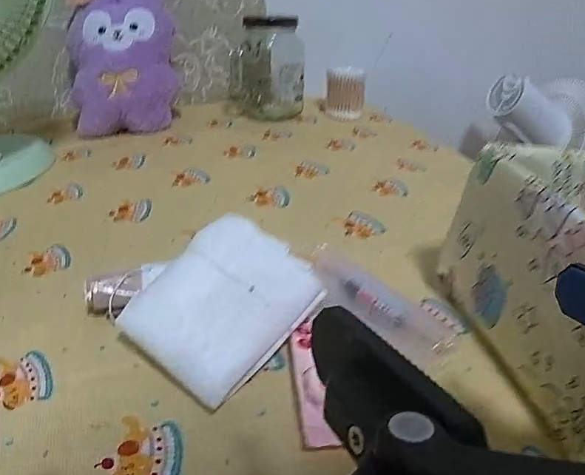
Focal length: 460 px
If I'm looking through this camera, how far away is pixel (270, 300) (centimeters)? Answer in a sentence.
The distance from the camera to pixel (270, 300) is 21.6 centimeters.
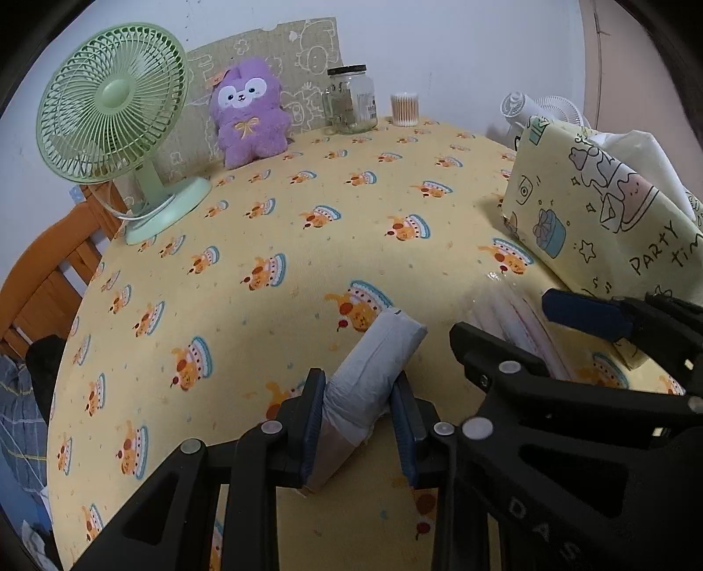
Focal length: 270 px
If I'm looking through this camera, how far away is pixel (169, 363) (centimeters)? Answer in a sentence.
The distance from the camera to pixel (169, 363) is 15.4 centimeters.
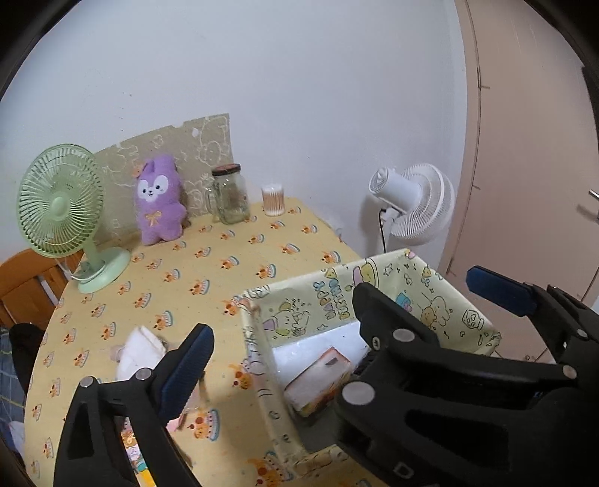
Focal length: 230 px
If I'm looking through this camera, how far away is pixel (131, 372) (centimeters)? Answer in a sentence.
The distance from the camera to pixel (131, 372) is 18.9 centimeters.
